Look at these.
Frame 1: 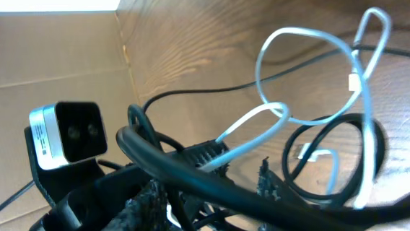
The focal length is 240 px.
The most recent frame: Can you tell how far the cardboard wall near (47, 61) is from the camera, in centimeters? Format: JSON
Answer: {"answer_cm": 74.5}
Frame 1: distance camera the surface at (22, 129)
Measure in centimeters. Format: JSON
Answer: {"answer_cm": 69.9}
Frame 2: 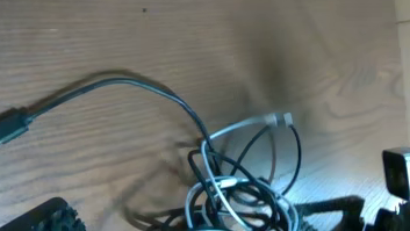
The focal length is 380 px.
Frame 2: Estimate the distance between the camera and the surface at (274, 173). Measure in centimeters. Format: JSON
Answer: {"answer_cm": 47.4}
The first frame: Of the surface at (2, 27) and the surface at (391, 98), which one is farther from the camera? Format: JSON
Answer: {"answer": "surface at (2, 27)"}
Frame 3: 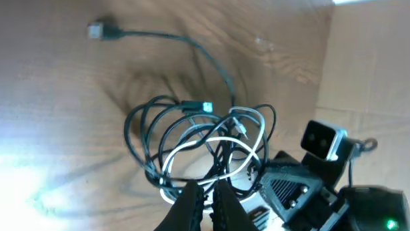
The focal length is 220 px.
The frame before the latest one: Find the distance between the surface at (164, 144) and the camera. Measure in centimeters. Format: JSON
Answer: {"answer_cm": 35.3}
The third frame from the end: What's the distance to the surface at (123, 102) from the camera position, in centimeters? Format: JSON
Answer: {"answer_cm": 85.7}
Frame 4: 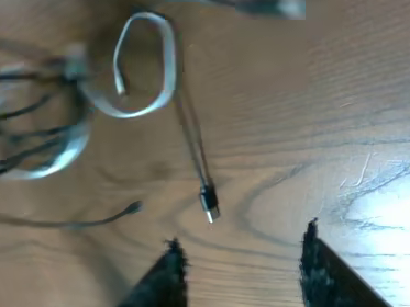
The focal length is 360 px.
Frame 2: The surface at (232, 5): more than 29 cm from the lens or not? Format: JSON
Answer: {"answer": true}
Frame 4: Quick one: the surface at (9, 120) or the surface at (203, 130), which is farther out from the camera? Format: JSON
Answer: {"answer": "surface at (9, 120)"}
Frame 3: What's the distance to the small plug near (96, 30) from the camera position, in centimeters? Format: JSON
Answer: {"answer_cm": 22.8}
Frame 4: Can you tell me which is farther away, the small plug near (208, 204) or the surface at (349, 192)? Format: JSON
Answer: {"answer": "small plug near (208, 204)"}
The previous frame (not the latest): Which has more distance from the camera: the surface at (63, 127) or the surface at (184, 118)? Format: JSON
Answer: {"answer": "surface at (184, 118)"}
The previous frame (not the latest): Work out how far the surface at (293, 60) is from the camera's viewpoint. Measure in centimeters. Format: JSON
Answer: {"answer_cm": 63.1}
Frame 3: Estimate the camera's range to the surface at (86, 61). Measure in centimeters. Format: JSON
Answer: {"answer_cm": 22.7}
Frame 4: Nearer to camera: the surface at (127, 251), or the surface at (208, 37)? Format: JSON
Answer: {"answer": "surface at (208, 37)"}
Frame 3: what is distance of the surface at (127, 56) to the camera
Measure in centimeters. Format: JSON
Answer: {"answer_cm": 25.8}
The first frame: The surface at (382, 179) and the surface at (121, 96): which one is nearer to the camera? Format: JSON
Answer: {"answer": "surface at (382, 179)"}
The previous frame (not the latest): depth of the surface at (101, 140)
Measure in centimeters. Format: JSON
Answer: {"answer_cm": 25.2}
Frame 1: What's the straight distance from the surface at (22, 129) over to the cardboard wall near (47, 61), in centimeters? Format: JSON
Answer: {"answer_cm": 22.5}
